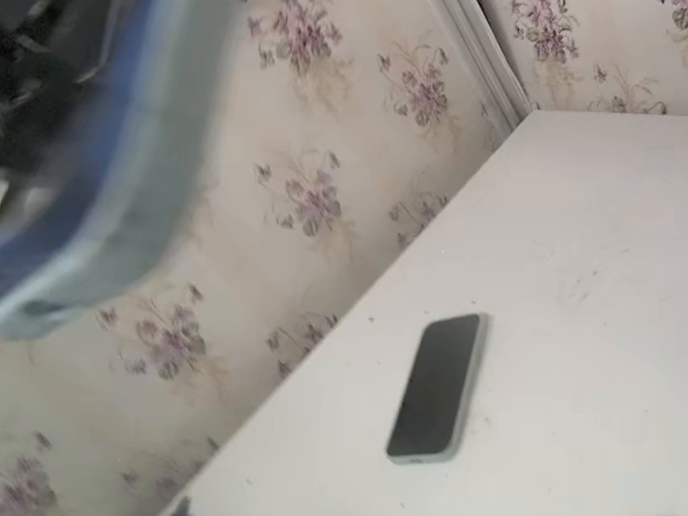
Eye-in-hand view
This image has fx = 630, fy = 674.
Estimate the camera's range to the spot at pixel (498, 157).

roughly 86.2 cm

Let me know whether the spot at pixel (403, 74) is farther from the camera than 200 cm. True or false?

false

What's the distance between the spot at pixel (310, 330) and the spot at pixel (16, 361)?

roughly 33.7 cm

